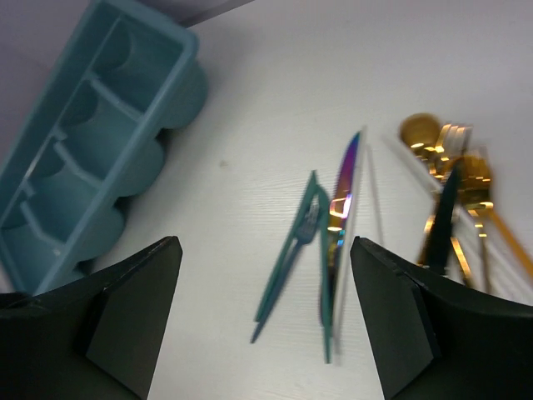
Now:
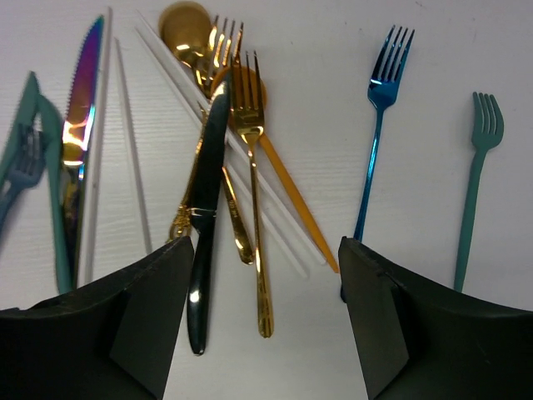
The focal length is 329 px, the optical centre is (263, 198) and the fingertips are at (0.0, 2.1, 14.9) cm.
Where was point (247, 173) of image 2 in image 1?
[476, 242]
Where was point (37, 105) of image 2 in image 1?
[315, 190]
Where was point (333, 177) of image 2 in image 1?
out of view
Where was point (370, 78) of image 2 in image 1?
out of view
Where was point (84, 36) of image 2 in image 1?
[347, 145]
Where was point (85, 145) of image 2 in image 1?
[344, 216]
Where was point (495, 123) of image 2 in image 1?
out of view
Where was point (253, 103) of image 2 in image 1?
[480, 184]
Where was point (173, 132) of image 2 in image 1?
[409, 207]
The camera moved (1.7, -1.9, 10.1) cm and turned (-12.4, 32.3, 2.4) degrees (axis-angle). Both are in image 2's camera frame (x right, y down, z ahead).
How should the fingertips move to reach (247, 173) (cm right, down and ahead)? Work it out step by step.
Same point in image 1: (476, 242)
Lens distortion: small, but the parallax is too slight for a reliable depth
Depth by eye ≈ 25.4 cm
Right of the camera = (x − centre x) × depth ÷ focal length = (247 − 263) × 25.4 ÷ 329 = -1.2 cm
Down from the camera = (y − centre y) × depth ÷ focal length = (173 − 198) × 25.4 ÷ 329 = -1.9 cm
Offset = (right, down, depth) − fingertips = (-1.2, -1.9, 25.4) − (0.0, 2.1, 14.9) = (-1.2, -4.0, 10.5) cm
Between the fingers? no
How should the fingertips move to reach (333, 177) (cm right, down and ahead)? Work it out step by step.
Same point in image 1: out of view, so can't triangulate
Depth by eye ≈ 25.7 cm
Right of the camera = (x − centre x) × depth ÷ focal length = (333 − 263) × 25.7 ÷ 329 = 5.5 cm
Down from the camera = (y − centre y) × depth ÷ focal length = (177 − 198) × 25.7 ÷ 329 = -1.6 cm
Offset = (right, down, depth) − fingertips = (5.5, -1.6, 25.7) − (0.0, 2.1, 14.9) = (5.5, -3.7, 10.8) cm
Between the fingers? no
